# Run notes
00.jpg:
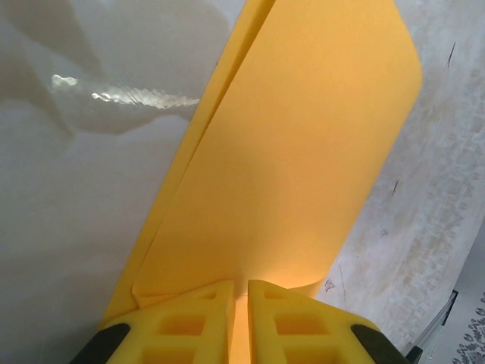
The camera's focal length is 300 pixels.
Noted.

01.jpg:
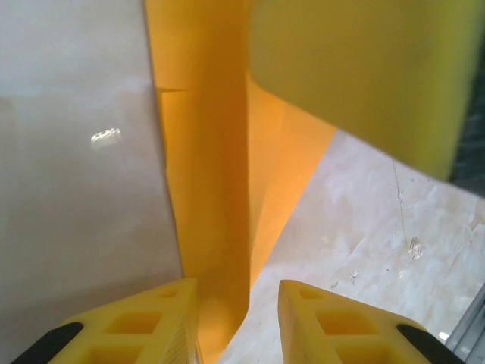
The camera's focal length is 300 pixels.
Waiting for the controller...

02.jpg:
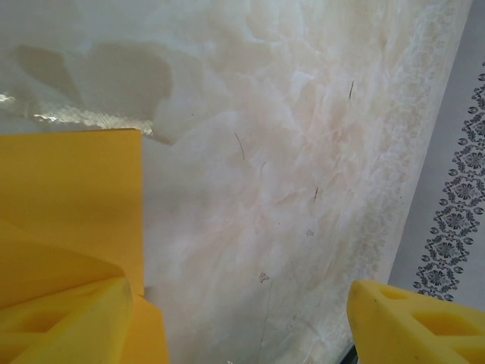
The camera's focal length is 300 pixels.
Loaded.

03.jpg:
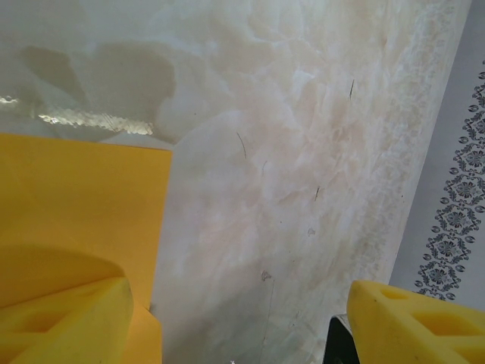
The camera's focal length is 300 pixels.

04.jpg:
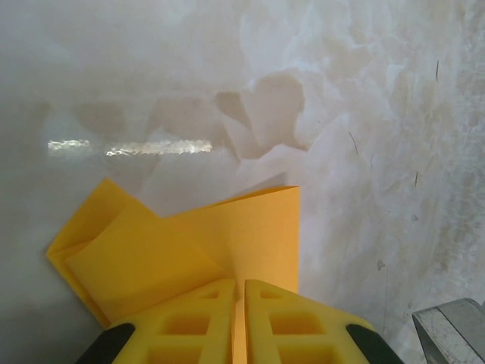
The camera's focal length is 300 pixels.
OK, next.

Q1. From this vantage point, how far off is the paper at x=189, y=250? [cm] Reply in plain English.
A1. Looks like 8.0 cm.

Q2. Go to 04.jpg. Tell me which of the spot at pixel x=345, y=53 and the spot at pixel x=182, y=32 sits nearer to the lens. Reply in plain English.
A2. The nearer one is the spot at pixel x=182, y=32.

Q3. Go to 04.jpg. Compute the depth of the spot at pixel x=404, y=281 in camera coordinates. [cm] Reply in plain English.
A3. I'd say 20.9 cm.

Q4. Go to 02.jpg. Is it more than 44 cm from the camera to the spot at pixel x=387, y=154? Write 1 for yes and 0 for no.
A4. 0

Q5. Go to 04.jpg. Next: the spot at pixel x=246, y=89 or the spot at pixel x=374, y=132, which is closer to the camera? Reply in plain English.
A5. Should be the spot at pixel x=246, y=89.

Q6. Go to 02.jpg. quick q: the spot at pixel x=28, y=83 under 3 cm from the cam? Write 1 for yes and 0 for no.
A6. 0

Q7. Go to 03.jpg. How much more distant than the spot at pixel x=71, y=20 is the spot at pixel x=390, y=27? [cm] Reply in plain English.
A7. Roughly 15.9 cm farther from the camera.

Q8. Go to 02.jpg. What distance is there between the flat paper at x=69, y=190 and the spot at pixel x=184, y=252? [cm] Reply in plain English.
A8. It comes to 5.3 cm.

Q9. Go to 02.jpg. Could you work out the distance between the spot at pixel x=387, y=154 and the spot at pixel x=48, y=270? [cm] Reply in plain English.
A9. Estimated: 32.1 cm.

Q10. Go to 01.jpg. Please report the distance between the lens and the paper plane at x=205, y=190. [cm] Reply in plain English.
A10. Close to 9.7 cm.

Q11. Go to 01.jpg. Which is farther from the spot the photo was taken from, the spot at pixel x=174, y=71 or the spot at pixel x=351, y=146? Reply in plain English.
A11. The spot at pixel x=351, y=146 is the more distant one.

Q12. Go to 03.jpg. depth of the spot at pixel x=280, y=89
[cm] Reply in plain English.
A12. 13.6 cm, roughly.

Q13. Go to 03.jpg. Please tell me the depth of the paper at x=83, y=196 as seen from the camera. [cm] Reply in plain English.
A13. Maybe 7.7 cm.

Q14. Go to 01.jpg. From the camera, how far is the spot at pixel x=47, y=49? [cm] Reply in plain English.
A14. Estimated at 7.2 cm.

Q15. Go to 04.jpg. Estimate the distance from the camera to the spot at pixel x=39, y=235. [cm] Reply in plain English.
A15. 5.9 cm, roughly.

